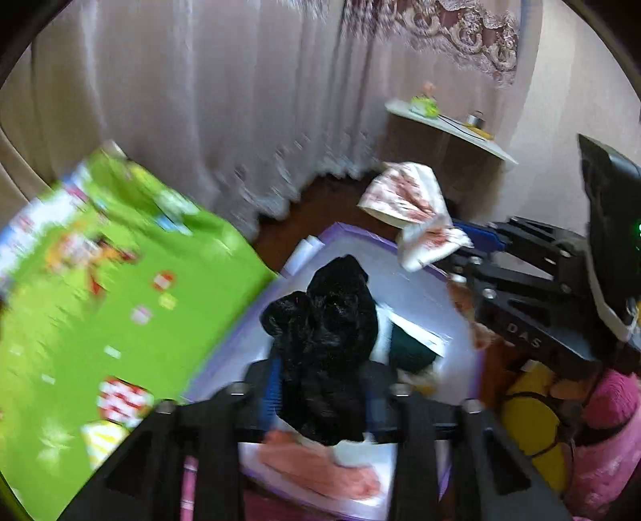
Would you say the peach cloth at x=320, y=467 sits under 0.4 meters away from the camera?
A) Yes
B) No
A
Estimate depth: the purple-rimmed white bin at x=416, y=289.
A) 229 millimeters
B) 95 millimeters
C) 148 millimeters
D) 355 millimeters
D
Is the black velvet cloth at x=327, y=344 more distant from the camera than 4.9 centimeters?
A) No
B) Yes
B
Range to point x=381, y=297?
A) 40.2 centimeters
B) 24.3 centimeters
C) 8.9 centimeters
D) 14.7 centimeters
A
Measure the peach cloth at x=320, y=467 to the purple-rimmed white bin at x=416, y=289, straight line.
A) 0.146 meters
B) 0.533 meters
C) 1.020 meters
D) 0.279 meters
D
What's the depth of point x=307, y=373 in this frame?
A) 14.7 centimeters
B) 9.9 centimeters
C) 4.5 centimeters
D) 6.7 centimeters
B
